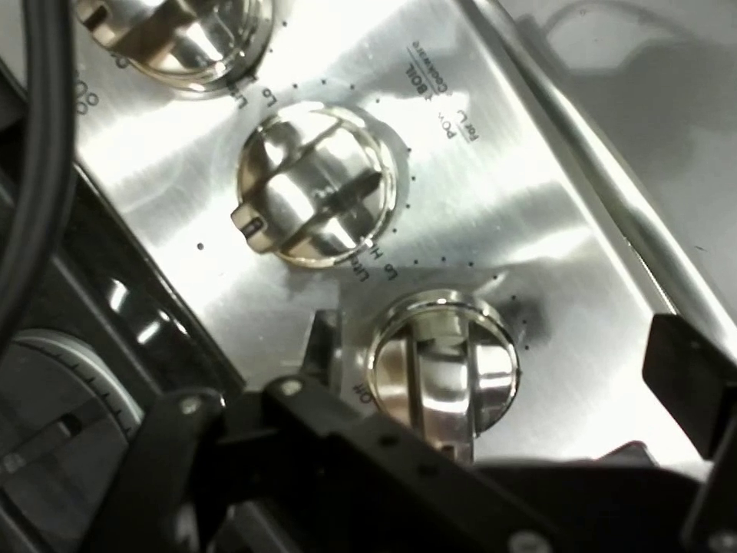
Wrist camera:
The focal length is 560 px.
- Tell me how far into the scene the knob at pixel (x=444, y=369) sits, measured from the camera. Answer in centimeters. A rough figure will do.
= 17
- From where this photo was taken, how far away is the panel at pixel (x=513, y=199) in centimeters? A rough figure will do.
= 19
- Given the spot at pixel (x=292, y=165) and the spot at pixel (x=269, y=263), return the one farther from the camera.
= spot at pixel (x=269, y=263)
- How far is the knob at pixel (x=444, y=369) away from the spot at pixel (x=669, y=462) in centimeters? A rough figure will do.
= 10
